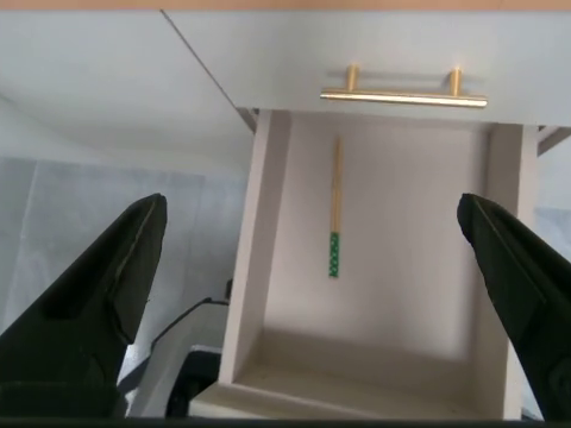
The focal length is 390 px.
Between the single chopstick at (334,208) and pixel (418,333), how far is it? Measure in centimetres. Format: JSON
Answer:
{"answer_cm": 23.6}
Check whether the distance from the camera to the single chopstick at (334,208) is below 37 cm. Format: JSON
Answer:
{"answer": false}
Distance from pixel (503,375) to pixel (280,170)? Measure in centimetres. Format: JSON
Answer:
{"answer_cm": 41.1}
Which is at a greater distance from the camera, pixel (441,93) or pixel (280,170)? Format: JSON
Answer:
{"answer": "pixel (280,170)"}
